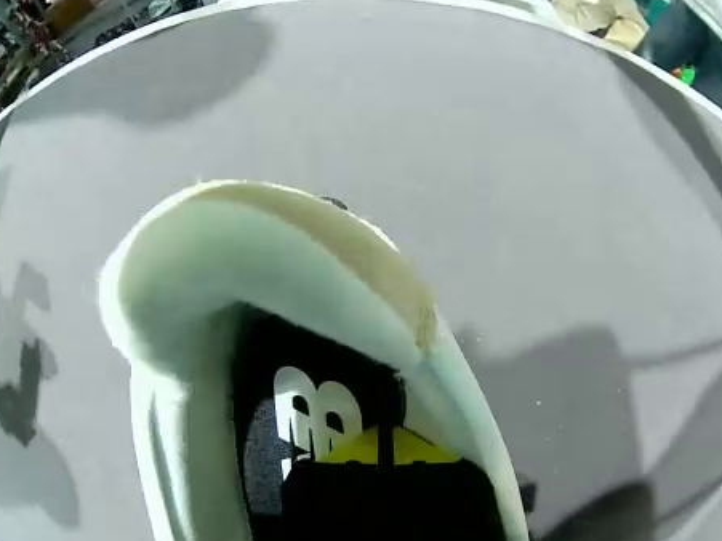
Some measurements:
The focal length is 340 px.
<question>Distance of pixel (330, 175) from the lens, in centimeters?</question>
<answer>16.8 centimeters</answer>
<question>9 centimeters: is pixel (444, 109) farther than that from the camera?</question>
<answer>Yes</answer>
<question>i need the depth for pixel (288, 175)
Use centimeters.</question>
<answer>16.9 centimeters</answer>
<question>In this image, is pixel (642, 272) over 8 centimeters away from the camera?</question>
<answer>Yes</answer>
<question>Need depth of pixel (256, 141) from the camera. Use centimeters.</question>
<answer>17.6 centimeters</answer>
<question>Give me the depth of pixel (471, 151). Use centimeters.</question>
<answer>17.2 centimeters</answer>
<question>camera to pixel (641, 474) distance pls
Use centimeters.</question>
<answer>11.8 centimeters</answer>
